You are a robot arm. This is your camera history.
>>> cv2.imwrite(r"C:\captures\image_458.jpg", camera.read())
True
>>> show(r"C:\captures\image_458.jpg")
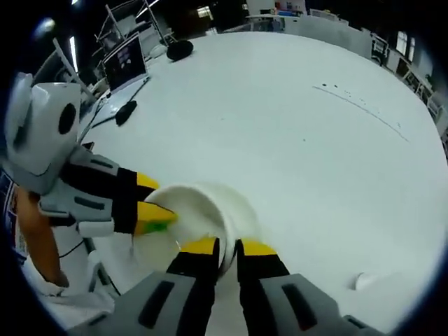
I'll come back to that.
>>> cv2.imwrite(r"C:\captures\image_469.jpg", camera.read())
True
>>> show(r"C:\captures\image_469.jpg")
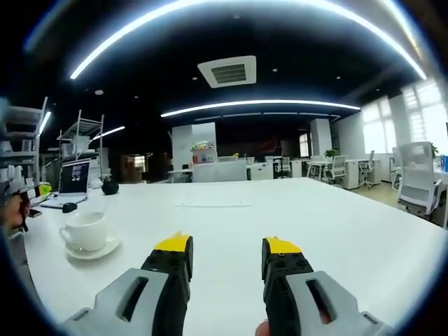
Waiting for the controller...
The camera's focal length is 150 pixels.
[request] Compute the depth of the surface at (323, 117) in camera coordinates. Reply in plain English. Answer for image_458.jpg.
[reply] Close to 218 mm.
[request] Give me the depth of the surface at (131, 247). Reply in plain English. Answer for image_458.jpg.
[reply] The camera is 183 mm from the surface at (131, 247).
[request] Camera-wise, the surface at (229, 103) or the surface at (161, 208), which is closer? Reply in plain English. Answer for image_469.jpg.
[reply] It looks like the surface at (161, 208) is nearer.
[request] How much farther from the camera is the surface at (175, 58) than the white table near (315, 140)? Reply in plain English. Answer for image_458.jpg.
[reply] Looks like 341 mm.
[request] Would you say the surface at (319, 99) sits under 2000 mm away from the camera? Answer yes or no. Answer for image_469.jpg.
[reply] no
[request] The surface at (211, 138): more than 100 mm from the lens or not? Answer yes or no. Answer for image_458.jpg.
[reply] yes
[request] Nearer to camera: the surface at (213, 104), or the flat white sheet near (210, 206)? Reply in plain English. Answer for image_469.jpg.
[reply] Closer: the flat white sheet near (210, 206)
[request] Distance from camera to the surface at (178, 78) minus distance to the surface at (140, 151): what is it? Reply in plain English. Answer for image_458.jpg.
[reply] The gap is 139 mm.
